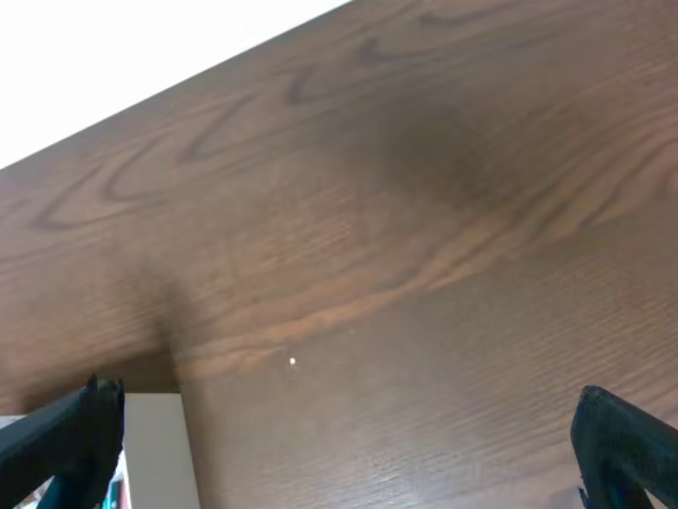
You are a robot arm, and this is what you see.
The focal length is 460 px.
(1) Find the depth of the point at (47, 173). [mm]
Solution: Approximately 563 millimeters.
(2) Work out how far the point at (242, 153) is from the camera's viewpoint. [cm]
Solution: The point at (242, 153) sits about 50 centimeters away.
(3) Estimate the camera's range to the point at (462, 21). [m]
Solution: It's about 0.48 meters away.
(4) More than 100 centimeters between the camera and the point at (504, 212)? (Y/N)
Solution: N
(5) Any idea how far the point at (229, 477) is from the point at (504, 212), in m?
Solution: That's roughly 0.34 meters.
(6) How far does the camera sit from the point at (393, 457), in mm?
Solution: Close to 378 millimeters.
